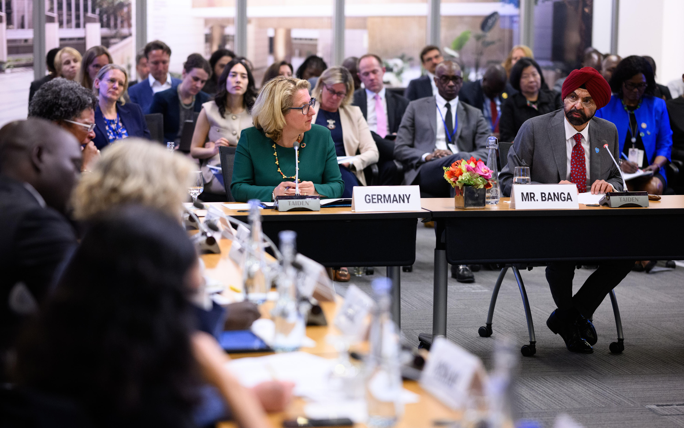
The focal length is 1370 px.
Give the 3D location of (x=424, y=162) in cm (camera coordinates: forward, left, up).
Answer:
(1045, -63, 39)

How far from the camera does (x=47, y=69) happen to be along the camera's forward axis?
39.2ft

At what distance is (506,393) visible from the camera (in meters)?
1.65

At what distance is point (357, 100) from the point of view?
1210 cm

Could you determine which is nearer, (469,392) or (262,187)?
(469,392)

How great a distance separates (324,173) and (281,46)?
9527 mm

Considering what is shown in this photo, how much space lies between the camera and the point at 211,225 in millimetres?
4840

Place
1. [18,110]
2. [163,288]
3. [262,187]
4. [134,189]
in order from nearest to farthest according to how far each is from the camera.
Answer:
[163,288]
[134,189]
[262,187]
[18,110]

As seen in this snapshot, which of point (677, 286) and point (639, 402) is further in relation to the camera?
point (677, 286)

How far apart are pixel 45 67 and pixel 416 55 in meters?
4.58

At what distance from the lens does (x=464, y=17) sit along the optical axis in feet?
55.7

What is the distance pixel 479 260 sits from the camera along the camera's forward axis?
5734 mm

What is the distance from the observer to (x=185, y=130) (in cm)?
1028

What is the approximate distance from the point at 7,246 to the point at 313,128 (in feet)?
15.8

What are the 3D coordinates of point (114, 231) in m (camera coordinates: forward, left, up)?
(1.74, 0.29, -0.02)

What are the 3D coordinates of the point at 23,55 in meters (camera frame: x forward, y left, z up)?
(14.72, 3.42, 1.70)

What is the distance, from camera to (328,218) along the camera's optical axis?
18.2 feet

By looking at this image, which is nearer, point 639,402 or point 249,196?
point 639,402

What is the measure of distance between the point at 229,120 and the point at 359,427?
8074 mm

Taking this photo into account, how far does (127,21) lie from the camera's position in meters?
15.2

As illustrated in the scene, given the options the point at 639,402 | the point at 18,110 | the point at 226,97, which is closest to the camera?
the point at 639,402

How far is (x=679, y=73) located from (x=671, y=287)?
779 cm

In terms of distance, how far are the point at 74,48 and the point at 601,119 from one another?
337 inches
